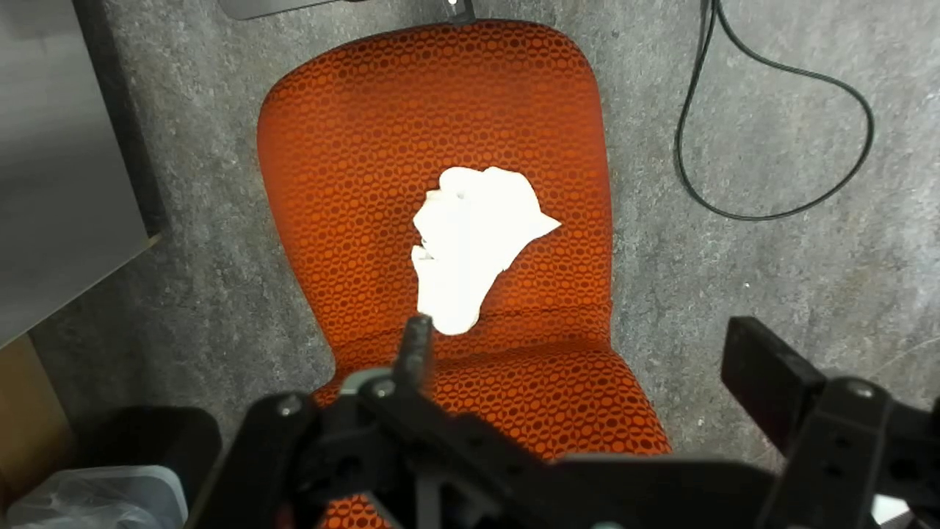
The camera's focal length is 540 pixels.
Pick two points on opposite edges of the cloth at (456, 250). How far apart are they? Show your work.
Real size ~ 24.8 cm
Endpoints: (418, 295), (522, 175)
Size in pixels = sqrt((522 - 418)**2 + (295 - 175)**2) = 159 px
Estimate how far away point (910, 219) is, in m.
1.289
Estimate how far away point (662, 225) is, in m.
1.322
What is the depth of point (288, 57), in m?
1.255
